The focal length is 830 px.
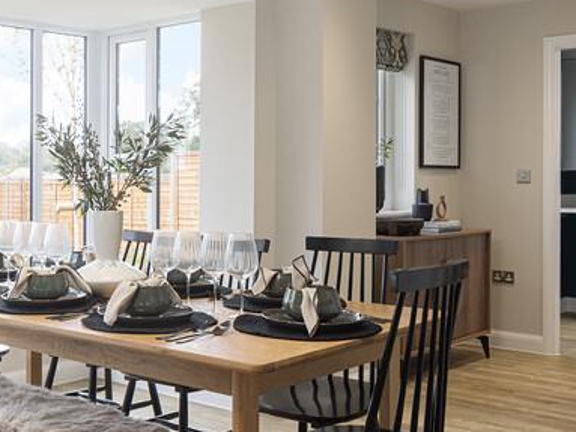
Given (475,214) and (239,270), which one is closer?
(239,270)

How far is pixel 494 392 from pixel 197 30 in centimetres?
283

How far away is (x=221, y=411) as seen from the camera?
182 inches

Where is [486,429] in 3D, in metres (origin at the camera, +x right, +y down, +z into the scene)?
(0.97, 1.06, 4.38)

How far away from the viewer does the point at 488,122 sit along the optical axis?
6605 mm

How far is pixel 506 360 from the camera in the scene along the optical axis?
241 inches

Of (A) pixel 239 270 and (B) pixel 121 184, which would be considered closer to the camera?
(A) pixel 239 270

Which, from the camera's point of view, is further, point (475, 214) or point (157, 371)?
point (475, 214)

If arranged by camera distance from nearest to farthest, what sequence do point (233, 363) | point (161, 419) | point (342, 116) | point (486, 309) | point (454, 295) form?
point (233, 363)
point (454, 295)
point (161, 419)
point (342, 116)
point (486, 309)

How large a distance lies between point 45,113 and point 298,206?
1895mm

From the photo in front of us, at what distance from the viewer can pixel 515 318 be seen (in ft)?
21.3

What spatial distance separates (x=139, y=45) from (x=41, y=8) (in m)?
0.90

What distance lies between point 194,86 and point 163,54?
385 millimetres

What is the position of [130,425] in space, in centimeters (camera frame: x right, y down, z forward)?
(-47, 62, 247)

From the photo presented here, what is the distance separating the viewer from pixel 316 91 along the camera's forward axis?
472 centimetres

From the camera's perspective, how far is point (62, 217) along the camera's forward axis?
221 inches

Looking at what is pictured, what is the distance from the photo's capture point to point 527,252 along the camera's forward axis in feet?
21.1

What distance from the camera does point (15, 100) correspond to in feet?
17.1

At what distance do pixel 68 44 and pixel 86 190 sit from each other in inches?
107

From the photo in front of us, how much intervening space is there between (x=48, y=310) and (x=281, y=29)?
108 inches

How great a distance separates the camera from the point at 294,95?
15.8 ft

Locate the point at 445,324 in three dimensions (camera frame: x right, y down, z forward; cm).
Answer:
(42, 29, 234)

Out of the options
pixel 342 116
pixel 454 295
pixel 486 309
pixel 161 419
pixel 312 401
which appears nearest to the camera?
pixel 454 295
